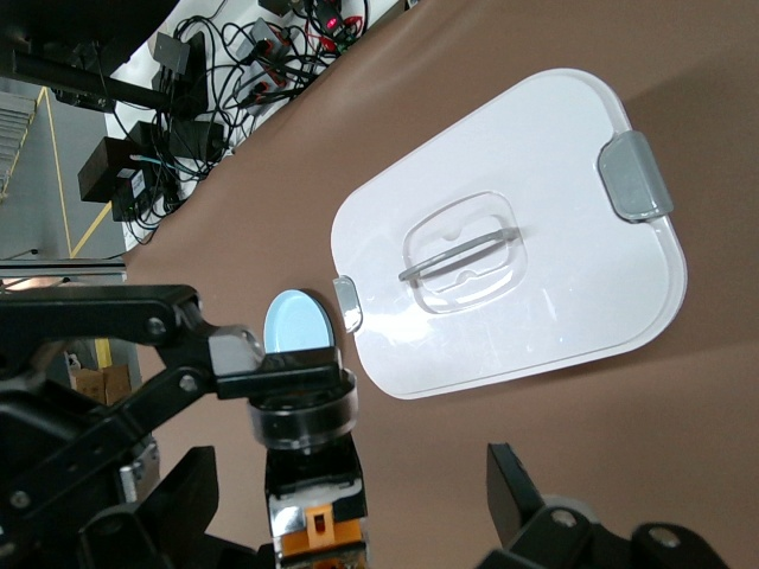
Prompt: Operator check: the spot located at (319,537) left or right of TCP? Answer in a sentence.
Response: To grasp the spot located at (319,537), the jaws have to slide left.

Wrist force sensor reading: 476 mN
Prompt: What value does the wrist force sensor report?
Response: 476 mN

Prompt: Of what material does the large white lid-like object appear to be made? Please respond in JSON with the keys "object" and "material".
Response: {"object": "large white lid-like object", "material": "plastic"}

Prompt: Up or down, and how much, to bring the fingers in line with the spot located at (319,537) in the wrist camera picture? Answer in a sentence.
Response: Relative to where the jaws point in the wrist view, the spot located at (319,537) is 2.2 centimeters down.

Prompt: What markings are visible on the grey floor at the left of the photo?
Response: Yellow lines

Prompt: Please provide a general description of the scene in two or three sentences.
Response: A brown work surface holds a white, rounded rectangular container or lid with grey fittings, beside a small light blue round object. Black robotic components, one with an orange part, occupy the lower portion of the view. In the upper left, there is a tangle of dark cables and black boxes, with a grey floor visible beyond.

